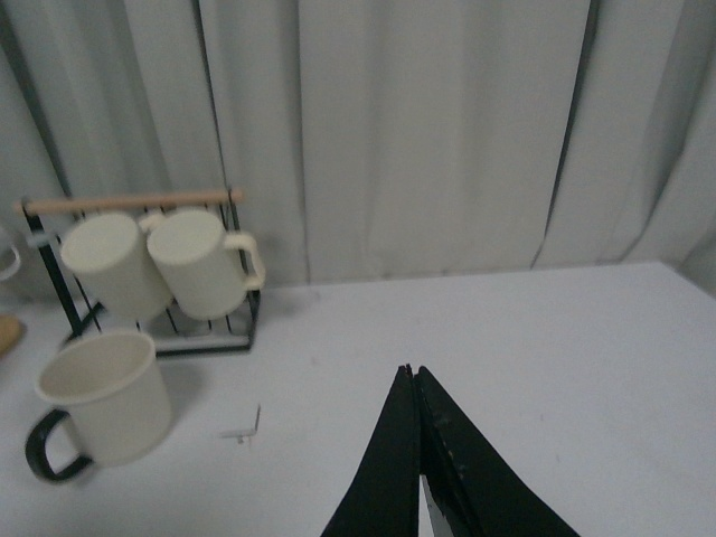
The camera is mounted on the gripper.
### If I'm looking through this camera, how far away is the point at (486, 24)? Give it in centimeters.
About 48 centimeters.

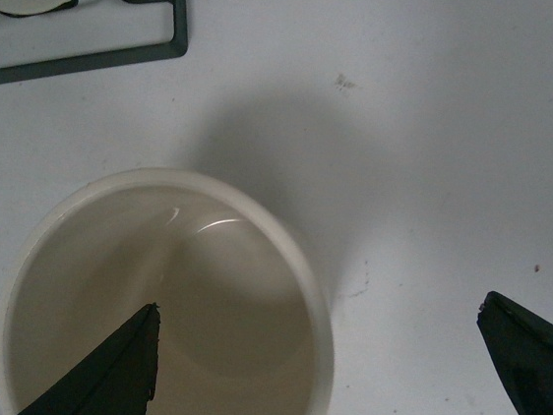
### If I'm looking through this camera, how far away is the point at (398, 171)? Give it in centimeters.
About 19 centimeters.

